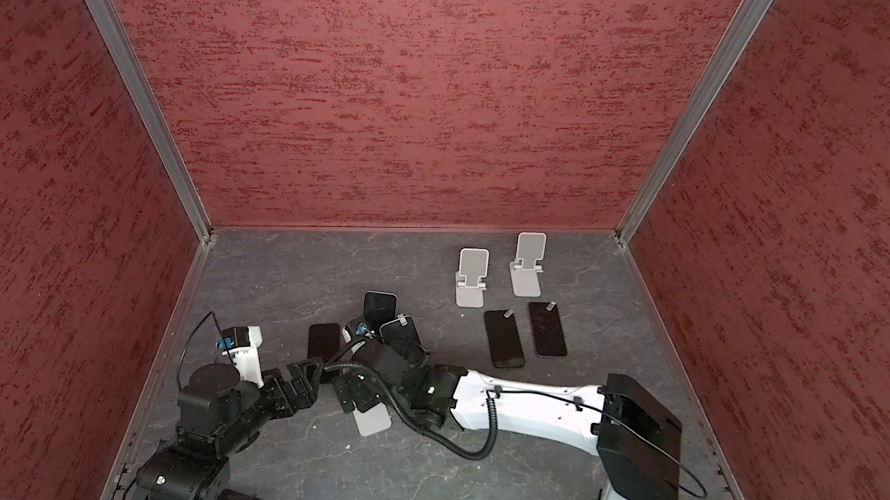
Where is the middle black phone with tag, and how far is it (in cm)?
(506, 345), 100.3 cm
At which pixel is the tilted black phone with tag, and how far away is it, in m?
(400, 335), 0.869 m
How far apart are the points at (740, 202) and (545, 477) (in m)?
0.658
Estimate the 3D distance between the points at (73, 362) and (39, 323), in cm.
10.6
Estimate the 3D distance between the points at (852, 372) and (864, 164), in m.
0.303
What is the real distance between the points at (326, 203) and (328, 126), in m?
0.239
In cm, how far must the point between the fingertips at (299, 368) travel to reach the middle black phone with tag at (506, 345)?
49.6
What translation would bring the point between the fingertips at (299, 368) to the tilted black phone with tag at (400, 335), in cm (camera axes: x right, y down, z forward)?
16.8, -3.4, 14.2
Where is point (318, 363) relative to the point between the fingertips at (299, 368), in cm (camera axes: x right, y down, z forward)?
3.7, -1.5, -3.4
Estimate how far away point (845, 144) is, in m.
0.663
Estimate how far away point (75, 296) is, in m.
0.769
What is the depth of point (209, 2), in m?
0.814
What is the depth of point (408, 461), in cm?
84.8
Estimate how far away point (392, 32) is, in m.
0.847
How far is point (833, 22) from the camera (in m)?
0.681
